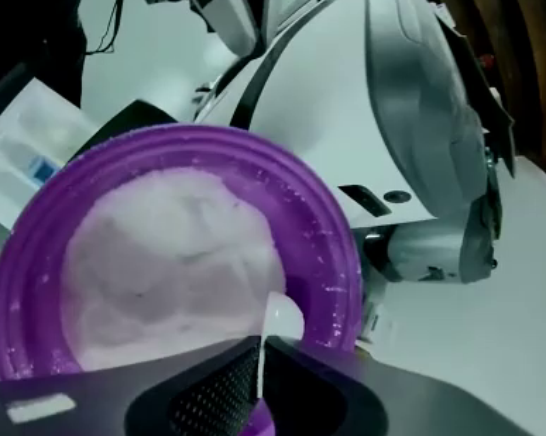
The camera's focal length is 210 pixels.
Looking through the camera, the point at (385, 301) is about 118.7 cm away.
A straight line from the point at (336, 311) to the point at (445, 243) would be 80.2 cm long.
The point at (246, 120) and the point at (381, 99) are 27.8 cm apart.
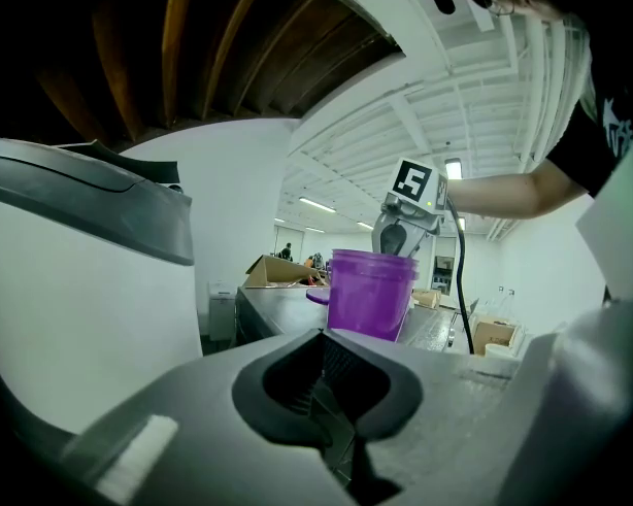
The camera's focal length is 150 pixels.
Looking through the camera, the tub near (370, 295) is about 21.9 cm away.
A straight line from the point at (427, 267) to the tub near (370, 295) would be 594.5 cm long.
The point at (251, 297) and the point at (224, 270) are 110.2 cm apart.
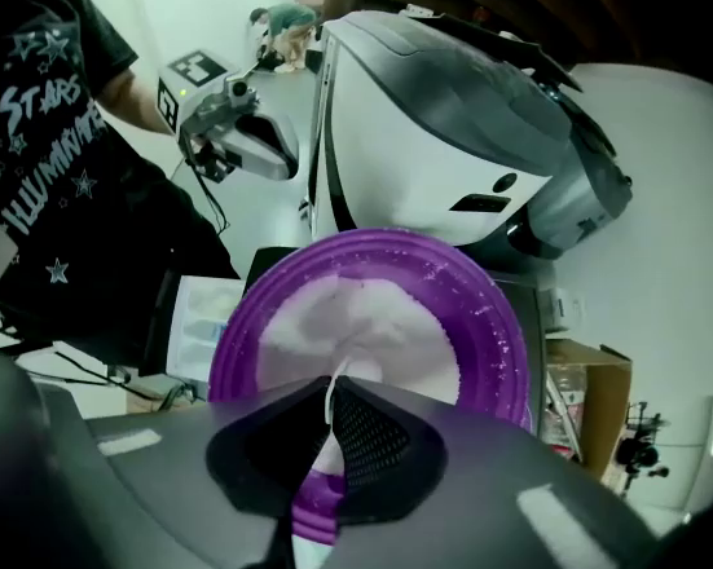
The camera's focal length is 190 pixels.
Looking through the camera, the point at (513, 199) is about 35.3 cm away.
A straight line from the point at (425, 248) to the point at (362, 151) would be 29.8 cm long.
The point at (432, 148) and the point at (282, 195) are 124.9 cm apart.
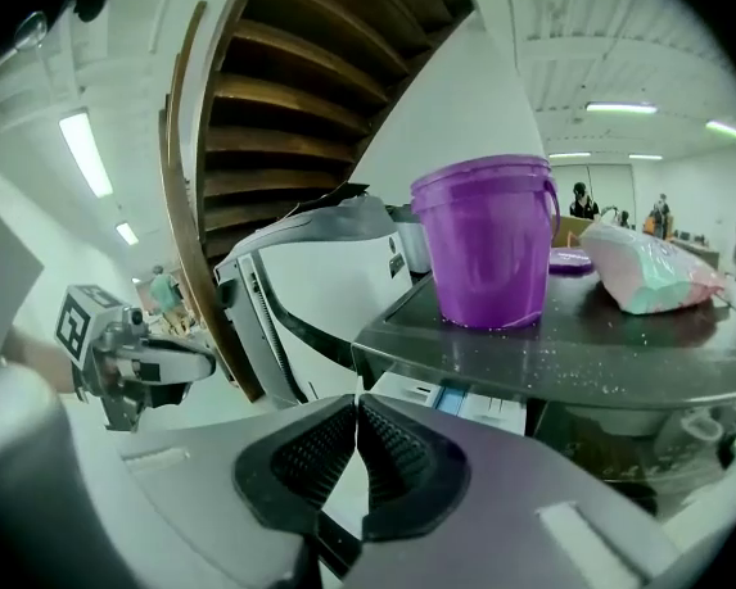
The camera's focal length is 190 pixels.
Looking through the camera, the bucket near (487, 241) is about 16.3 cm away.
A straight line from the point at (275, 189) to the bucket near (487, 241) would be 149.3 cm long.
The point at (230, 359) and the point at (473, 365) are 155.4 cm apart.
